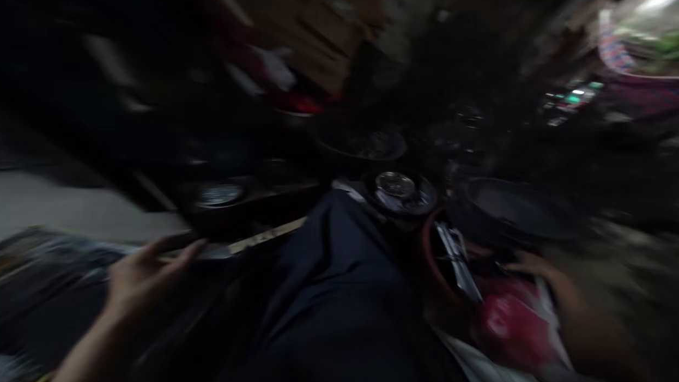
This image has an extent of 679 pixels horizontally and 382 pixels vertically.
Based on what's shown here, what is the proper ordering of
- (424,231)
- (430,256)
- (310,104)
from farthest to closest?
(310,104) → (424,231) → (430,256)

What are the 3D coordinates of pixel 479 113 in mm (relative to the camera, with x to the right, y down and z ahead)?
(986, -736, 1015)

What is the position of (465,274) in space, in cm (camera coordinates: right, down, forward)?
(41.8, 37.5, 50.1)

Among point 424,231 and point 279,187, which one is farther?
point 279,187

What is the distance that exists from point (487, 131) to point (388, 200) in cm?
101.9

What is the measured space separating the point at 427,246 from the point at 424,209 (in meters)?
0.250

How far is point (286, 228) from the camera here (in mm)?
907

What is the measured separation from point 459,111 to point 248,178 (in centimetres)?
146.4

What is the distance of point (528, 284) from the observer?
41.0cm

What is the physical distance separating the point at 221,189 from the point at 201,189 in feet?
0.202

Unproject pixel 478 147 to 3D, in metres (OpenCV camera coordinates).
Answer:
(0.917, -0.383, 0.957)

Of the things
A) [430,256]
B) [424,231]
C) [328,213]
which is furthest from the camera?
[424,231]

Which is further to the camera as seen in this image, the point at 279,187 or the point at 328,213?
the point at 279,187

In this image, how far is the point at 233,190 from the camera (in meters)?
0.865

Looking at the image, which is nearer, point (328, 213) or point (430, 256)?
point (328, 213)

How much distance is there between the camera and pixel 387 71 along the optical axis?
1.448 metres

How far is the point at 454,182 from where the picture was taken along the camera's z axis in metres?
0.918

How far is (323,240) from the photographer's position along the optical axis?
44.3cm

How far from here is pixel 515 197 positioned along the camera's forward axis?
28.55 inches

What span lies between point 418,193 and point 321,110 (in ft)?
2.362

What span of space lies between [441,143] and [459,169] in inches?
10.42

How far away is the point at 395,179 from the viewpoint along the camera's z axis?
81.4cm

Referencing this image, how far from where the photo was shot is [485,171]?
2.988 feet
